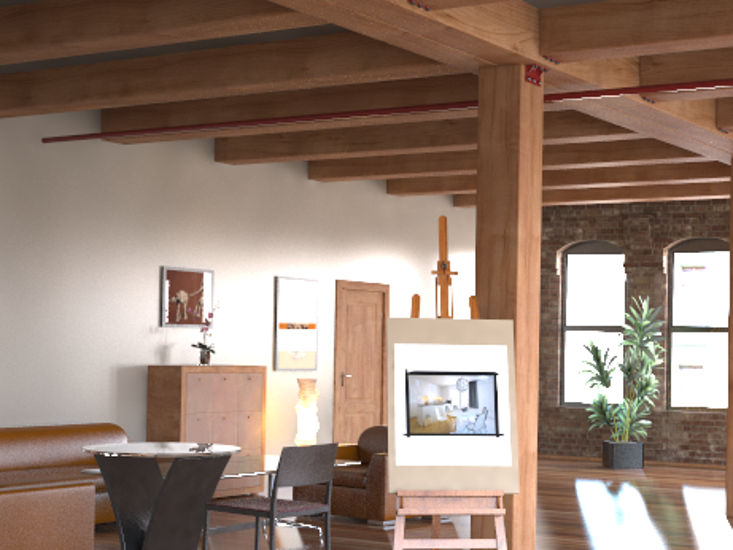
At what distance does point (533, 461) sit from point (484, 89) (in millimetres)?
2239

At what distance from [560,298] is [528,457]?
10241 mm

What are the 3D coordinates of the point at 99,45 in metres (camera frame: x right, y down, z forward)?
(-1.54, -1.33, 8.33)

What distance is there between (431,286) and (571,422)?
9.73 ft

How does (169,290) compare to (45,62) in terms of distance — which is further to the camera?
(169,290)

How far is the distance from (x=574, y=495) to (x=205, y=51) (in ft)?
20.2

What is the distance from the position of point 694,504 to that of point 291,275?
4.61 m

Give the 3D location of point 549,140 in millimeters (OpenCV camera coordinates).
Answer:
(1501, -1099, 11523)

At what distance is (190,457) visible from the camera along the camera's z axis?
634 cm

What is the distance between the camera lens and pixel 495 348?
759cm

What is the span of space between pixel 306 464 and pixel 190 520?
89 centimetres

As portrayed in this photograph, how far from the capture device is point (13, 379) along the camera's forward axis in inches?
447

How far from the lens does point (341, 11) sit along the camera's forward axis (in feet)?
23.5

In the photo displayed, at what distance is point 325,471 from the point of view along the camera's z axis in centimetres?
609

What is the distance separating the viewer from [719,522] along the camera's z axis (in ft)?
37.7

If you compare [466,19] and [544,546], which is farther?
[544,546]

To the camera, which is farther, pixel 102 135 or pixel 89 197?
pixel 89 197

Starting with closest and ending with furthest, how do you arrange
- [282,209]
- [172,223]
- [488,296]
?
[488,296], [172,223], [282,209]

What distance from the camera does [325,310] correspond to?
585 inches

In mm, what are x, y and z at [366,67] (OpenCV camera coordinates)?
(5, -1295, 8890)

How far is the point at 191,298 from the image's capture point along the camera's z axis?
13089 millimetres

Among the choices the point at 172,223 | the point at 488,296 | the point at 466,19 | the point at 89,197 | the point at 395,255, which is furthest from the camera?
the point at 395,255

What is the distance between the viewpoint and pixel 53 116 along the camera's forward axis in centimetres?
1177
